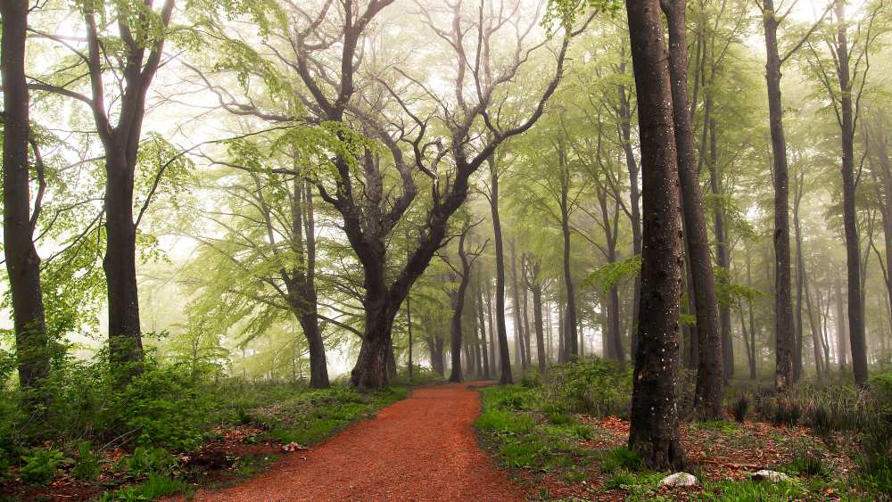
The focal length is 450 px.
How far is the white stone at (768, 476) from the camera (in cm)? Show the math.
Endpoints: (752, 473), (789, 478)
True size: about 37.3 cm
Size in pixels = sqrt((789 - 752)^2 + (478 - 473)^2) = 37 px
Depth = focal length * true size / size in pixels = 450 * 37.3 / 37 = 453.6 cm
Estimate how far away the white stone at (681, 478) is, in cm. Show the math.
Endpoints: (659, 482), (698, 481)
True size: about 37.9 cm
Size in pixels = sqrt((698 - 659)^2 + (482 - 481)^2) = 39 px
Depth = focal length * true size / size in pixels = 450 * 37.9 / 39 = 437.3 cm
